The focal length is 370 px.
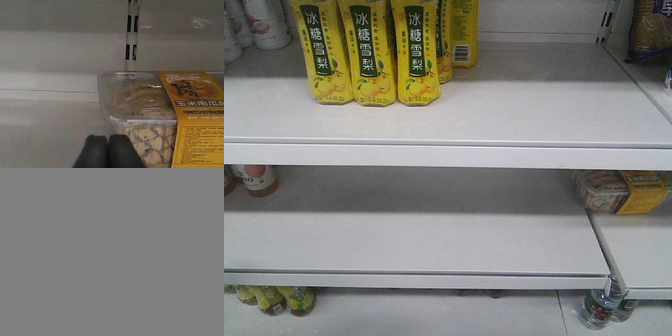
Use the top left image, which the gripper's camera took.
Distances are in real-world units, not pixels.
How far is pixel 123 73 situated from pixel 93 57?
0.083m

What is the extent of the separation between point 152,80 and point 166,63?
0.343ft

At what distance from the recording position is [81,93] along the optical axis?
0.657 m

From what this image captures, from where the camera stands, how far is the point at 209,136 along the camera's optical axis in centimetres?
44.6

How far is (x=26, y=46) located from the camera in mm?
627

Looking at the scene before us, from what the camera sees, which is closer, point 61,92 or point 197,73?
point 197,73

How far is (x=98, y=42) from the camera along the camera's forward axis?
24.48 inches

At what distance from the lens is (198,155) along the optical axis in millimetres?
459

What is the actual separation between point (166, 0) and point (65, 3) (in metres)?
0.162

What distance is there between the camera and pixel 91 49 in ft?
2.057

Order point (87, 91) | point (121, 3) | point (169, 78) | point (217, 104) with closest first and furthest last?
point (217, 104) < point (169, 78) < point (121, 3) < point (87, 91)

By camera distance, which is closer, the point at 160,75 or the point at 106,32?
the point at 160,75

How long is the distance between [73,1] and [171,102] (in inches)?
9.55

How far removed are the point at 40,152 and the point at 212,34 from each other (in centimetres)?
32.9

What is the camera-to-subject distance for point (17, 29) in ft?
2.022

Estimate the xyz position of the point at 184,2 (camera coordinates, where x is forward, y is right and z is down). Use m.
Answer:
(0.590, 0.115, -0.129)

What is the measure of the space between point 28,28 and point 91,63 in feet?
0.392

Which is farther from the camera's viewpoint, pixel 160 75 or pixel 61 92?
pixel 61 92

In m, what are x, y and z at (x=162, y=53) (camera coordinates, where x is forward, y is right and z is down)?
(0.626, 0.085, -0.051)

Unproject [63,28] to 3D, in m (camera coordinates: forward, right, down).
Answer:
(0.613, -0.080, -0.092)

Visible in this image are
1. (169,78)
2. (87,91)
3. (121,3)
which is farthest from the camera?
(87,91)

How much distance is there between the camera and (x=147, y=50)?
2.050ft

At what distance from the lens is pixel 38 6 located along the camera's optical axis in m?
0.599
